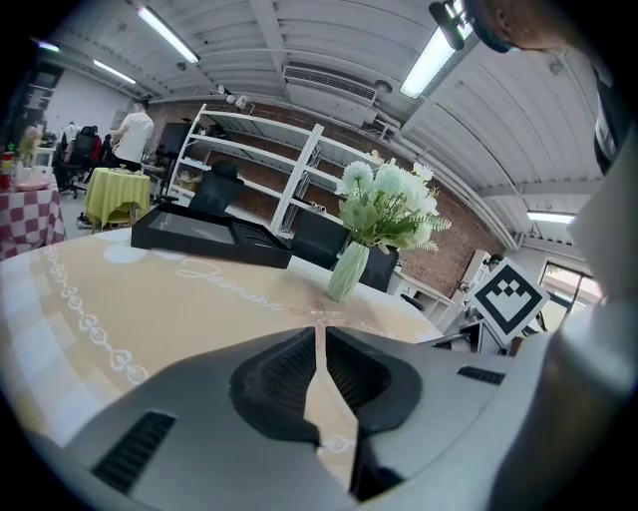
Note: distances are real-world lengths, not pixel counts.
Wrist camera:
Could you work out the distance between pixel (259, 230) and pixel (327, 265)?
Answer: About 1.12 meters, straight-line.
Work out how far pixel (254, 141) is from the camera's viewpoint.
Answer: 2.08 meters.
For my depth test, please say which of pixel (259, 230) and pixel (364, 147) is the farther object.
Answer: Pixel (364, 147), by depth.
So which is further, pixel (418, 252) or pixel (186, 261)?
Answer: Pixel (418, 252) sits farther back.
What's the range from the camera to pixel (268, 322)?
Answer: 0.17 meters or so.
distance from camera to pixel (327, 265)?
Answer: 1.53 meters.
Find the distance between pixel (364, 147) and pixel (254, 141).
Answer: They're about 1.83 meters apart.
